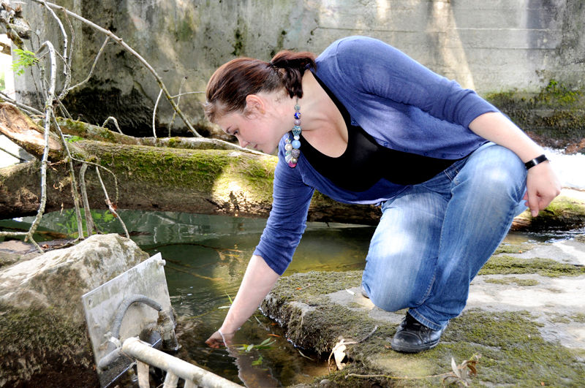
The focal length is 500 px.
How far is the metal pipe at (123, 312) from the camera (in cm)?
189.0
